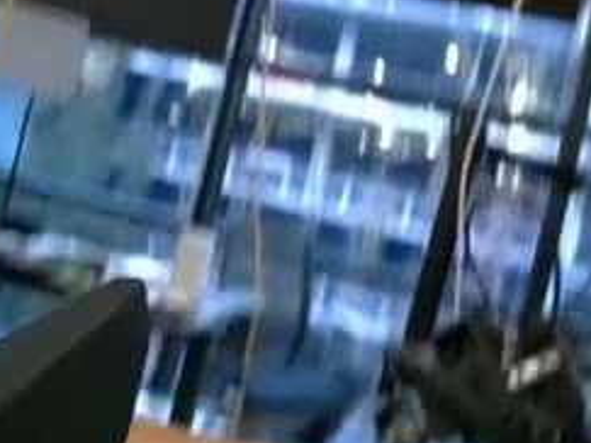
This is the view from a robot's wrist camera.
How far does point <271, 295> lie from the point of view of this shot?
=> Somewhere near 3.33 m.
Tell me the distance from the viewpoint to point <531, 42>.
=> It's roughly 3.02 m from the lens.
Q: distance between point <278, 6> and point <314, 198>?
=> Straight line: 0.84 m.
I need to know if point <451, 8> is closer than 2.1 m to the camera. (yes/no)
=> No.
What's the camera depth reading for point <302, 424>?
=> Its depth is about 3.01 m.
